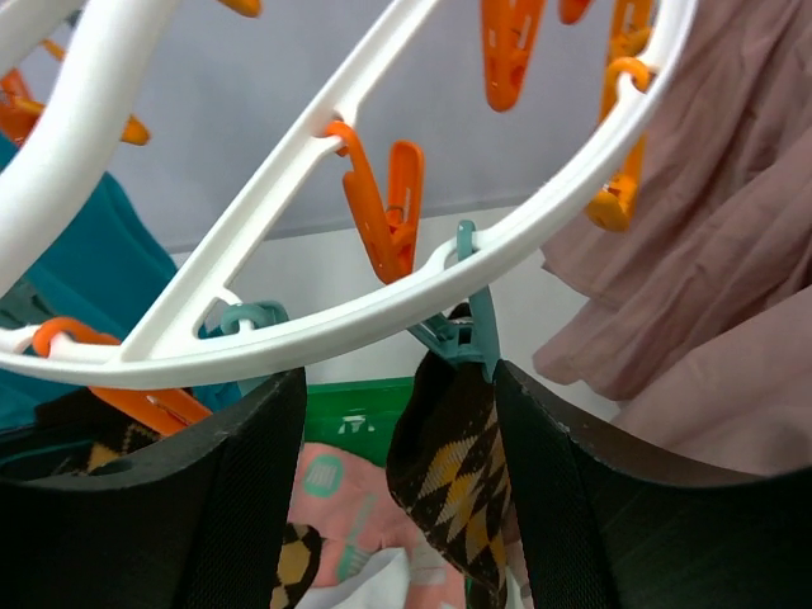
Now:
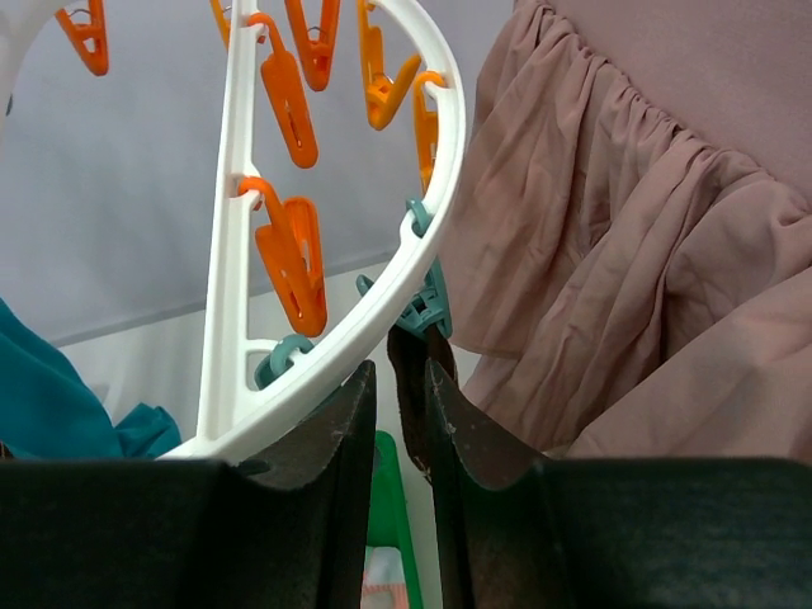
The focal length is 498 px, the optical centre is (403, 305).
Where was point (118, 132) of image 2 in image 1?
[237, 52]
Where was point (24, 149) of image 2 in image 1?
[151, 62]
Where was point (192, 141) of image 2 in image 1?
[304, 66]
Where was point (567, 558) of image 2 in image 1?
on the gripper
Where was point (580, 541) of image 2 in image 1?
on the gripper
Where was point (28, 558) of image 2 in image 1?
on the gripper
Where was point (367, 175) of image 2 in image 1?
[472, 118]
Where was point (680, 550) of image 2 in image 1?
on the gripper
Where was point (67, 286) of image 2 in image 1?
[174, 200]
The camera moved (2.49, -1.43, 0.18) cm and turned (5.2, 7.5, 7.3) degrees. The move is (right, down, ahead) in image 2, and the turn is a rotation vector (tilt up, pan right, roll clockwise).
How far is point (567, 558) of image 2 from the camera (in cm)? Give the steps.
Match in image 1: it moves with the camera, so can't triangulate
Depth ≈ 4.0 cm
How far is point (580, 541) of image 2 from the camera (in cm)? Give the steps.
Match in image 1: it moves with the camera, so can't triangulate
Depth ≈ 3.7 cm
